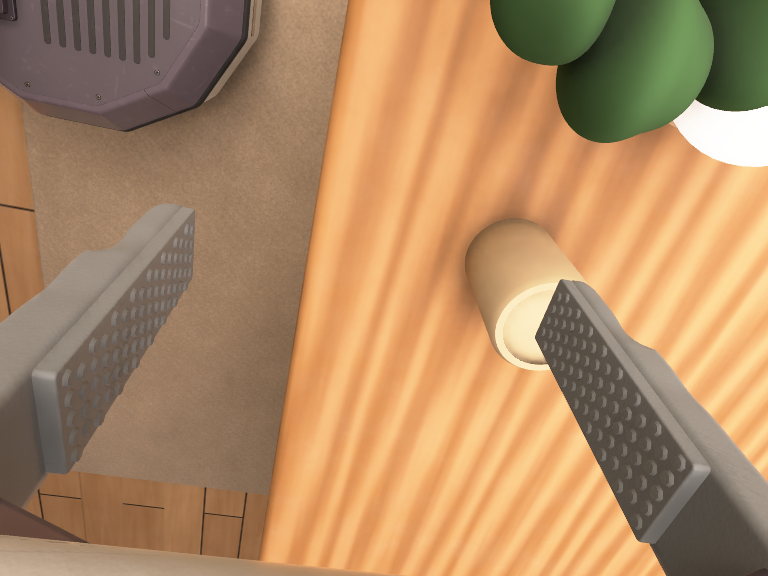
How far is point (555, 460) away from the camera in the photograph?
546 mm

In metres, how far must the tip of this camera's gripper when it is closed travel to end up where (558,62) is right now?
0.123

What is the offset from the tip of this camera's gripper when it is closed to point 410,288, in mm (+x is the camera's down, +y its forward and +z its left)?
(3, 291, -25)

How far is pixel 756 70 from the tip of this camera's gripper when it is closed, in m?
0.167

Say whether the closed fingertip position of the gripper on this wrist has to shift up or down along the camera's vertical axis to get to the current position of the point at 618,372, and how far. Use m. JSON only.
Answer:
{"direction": "down", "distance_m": 0.022}

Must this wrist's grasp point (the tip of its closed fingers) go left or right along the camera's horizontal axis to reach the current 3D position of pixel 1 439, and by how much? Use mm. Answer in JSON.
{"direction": "left", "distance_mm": 51}

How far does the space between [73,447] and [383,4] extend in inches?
13.08

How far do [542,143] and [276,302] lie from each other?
3.227 ft

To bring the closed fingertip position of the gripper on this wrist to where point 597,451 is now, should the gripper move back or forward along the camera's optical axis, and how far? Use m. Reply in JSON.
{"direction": "back", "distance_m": 0.032}

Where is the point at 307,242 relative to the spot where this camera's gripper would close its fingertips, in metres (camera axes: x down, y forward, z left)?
(-0.105, 1.046, 0.180)

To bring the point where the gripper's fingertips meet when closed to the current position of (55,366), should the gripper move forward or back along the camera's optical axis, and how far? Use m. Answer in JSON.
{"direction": "back", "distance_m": 0.071}

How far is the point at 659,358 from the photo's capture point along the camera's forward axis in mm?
117

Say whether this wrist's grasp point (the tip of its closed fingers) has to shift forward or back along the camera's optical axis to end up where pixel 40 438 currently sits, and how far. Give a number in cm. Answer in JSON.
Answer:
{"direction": "back", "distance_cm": 6.7}

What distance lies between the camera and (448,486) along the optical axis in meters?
0.561

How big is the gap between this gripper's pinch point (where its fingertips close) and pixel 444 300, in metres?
0.303

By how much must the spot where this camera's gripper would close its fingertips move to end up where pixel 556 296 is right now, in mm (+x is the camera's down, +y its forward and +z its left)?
(5, 1, -52)

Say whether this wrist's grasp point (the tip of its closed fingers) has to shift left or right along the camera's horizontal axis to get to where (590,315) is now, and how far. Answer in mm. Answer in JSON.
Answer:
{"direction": "right", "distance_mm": 55}

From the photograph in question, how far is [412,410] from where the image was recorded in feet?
1.659

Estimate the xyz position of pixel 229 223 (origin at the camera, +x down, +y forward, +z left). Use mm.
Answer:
(-150, 1164, 358)

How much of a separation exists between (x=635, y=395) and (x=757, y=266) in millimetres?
429
